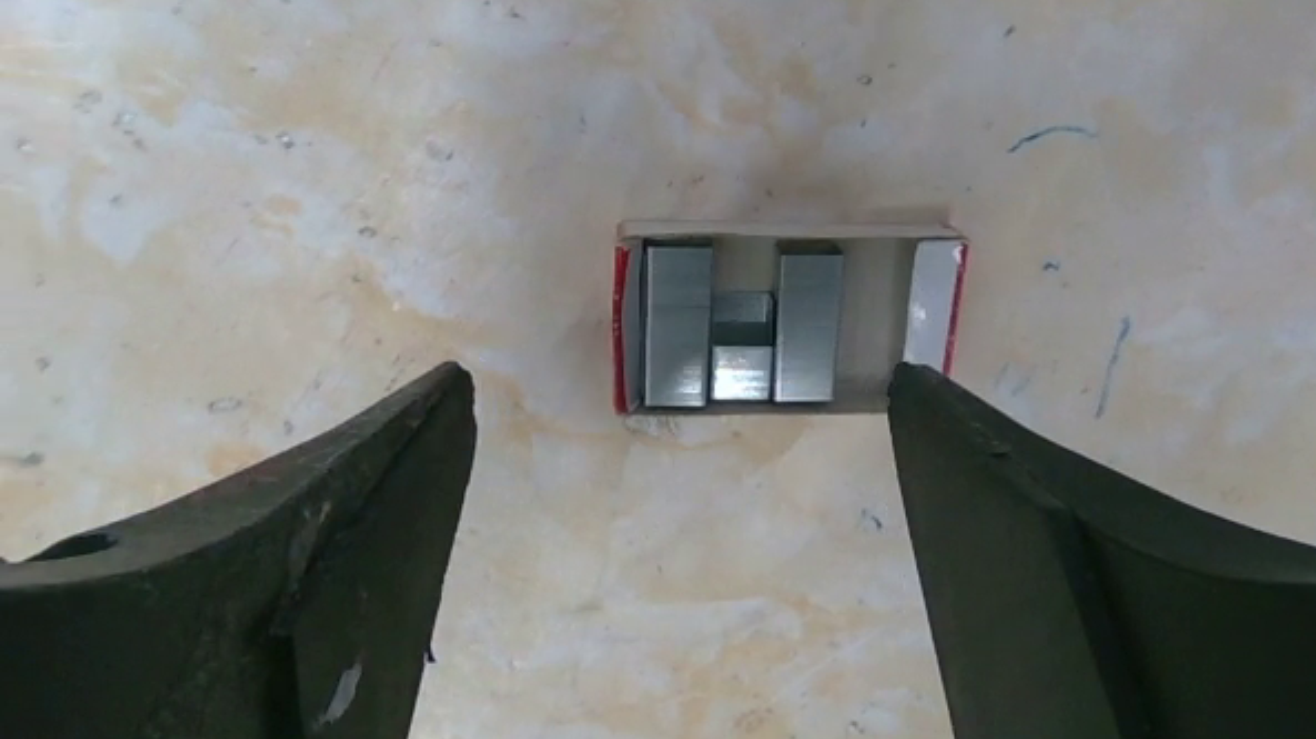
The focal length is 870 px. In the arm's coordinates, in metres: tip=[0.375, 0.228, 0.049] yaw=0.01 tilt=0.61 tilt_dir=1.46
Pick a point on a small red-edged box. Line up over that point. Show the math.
Small red-edged box: pixel (904, 271)
Where the gripper would land: (680, 335)
Error right in the picture ≈ 0.045 m
Error up in the picture ≈ 0.012 m
Picture right, in the arm's axes = (cos(yaw), sin(yaw)) = (cos(0.01), sin(0.01)) = (1.000, 0.010)
Picture up, in the arm's axes = (-sin(yaw), cos(yaw)) = (-0.010, 1.000)
Move = error right × picture right + error up × picture up = 0.045 × (1.000, 0.010) + 0.012 × (-0.010, 1.000) = (0.045, 0.012) m
Goal = tip + move = (0.375, 0.228) + (0.045, 0.012) = (0.420, 0.240) m
Distance to move = √(0.045² + 0.012²) = 0.047 m
Lined up before moving (within 0.02 m)? 0.047 ≥ 0.02, so no
